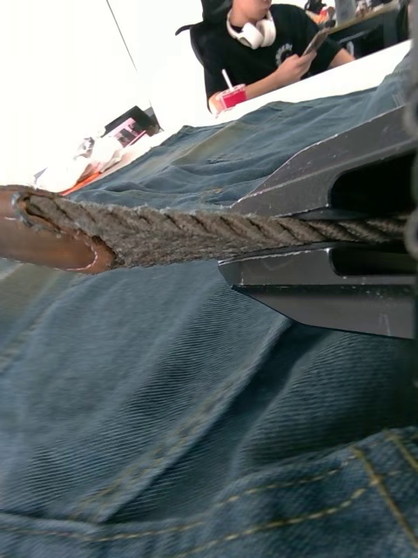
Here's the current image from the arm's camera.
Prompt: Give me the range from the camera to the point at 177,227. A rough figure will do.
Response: 6 centimeters

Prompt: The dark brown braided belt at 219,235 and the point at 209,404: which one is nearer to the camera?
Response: The dark brown braided belt at 219,235

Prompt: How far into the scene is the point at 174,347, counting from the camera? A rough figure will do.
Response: 14 centimeters

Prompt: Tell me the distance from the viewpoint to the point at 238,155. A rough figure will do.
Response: 32 centimeters

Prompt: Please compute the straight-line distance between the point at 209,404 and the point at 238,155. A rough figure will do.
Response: 27 centimeters

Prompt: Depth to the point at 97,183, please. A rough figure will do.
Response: 46 centimeters

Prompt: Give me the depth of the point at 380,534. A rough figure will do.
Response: 6 centimeters

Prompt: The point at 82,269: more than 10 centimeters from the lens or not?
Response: Nope

